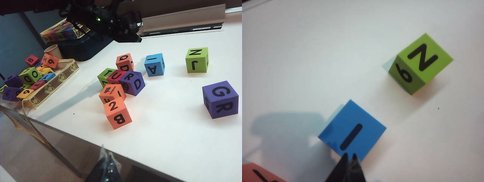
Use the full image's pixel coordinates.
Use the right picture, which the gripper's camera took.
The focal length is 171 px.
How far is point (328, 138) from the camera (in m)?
0.169
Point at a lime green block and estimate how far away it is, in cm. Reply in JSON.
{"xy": [419, 62], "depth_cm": 20.4}
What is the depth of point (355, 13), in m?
0.278
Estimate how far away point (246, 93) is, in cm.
22.4
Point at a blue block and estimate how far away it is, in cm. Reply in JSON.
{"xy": [352, 135], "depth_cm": 17.2}
